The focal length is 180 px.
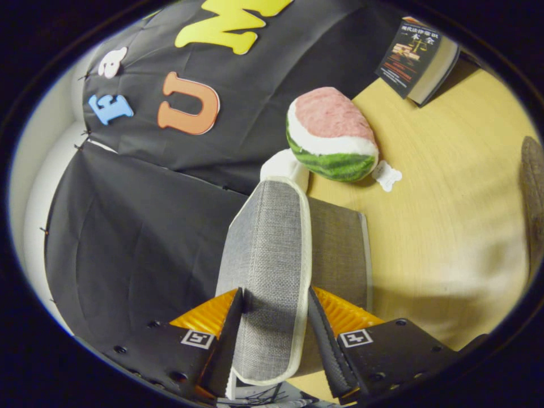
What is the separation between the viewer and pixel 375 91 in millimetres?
312

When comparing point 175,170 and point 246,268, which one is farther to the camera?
point 175,170

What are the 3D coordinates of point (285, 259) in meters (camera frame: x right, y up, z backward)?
(0.011, -0.055, -0.151)

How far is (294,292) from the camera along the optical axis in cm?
13.2

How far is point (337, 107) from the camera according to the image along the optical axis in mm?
255

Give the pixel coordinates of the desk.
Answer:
(441, 226)

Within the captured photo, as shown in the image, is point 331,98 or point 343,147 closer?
point 343,147

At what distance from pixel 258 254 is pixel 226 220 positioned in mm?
852

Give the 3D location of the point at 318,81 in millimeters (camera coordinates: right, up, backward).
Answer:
(138, 447, -435)

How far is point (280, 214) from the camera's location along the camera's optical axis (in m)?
0.178

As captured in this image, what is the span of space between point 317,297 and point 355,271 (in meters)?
0.098

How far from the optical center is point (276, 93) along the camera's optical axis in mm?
513

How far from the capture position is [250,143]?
73.9cm

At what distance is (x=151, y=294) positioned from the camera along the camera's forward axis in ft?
2.273

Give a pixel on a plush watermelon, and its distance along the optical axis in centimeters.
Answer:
(332, 136), 23.2 centimeters

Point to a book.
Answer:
[415, 59]

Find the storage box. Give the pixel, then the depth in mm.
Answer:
(339, 243), 200 mm

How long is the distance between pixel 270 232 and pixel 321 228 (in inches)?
2.63

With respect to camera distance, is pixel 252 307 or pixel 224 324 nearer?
pixel 224 324

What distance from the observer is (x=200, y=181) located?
96.5 cm

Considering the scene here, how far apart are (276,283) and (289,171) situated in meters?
0.315
